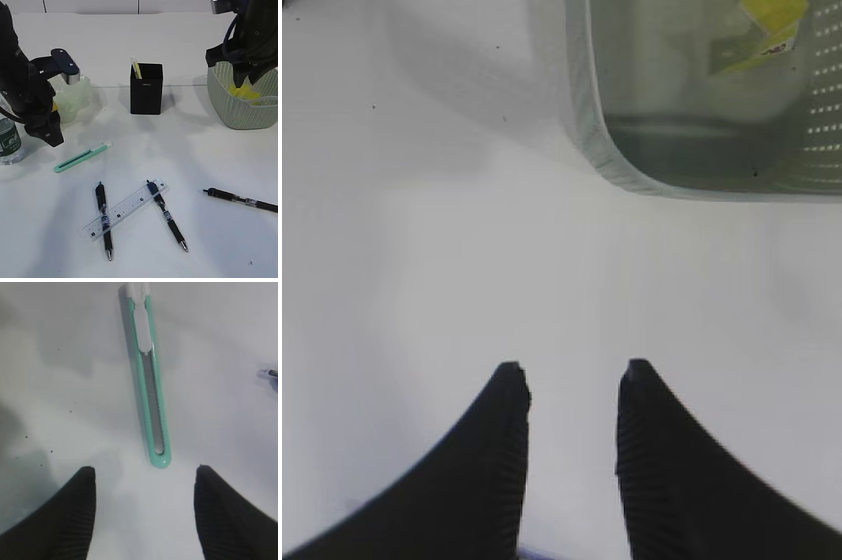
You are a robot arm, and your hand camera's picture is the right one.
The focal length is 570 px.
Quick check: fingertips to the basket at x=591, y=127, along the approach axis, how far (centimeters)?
13.1 centimeters.
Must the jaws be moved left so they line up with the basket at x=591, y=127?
No.
